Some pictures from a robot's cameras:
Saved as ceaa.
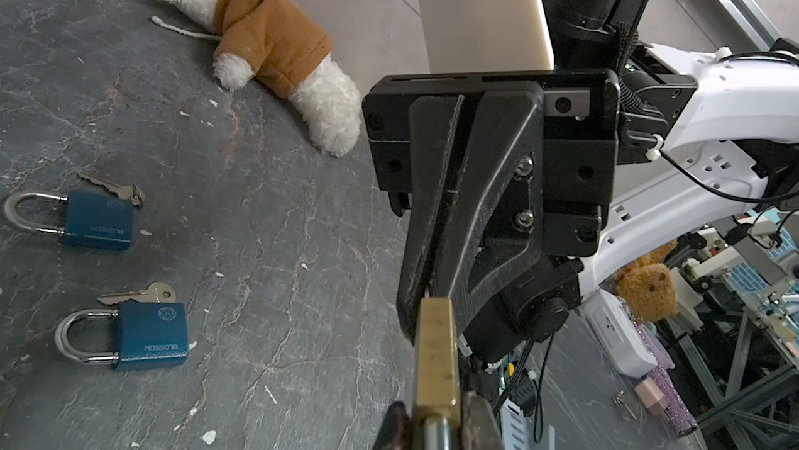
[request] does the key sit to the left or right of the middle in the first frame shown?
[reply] Left
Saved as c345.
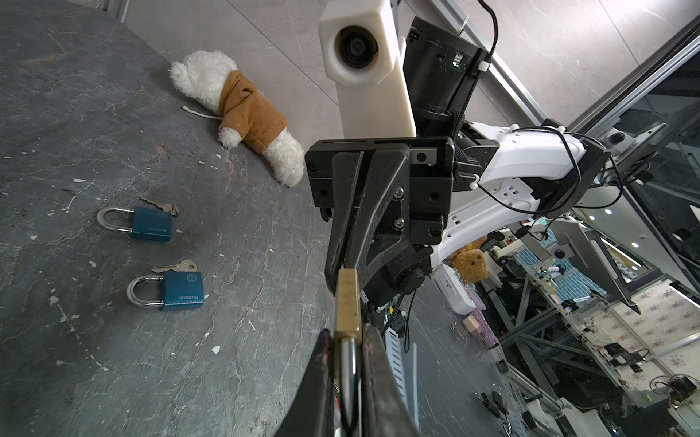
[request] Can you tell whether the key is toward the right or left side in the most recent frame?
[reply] Left
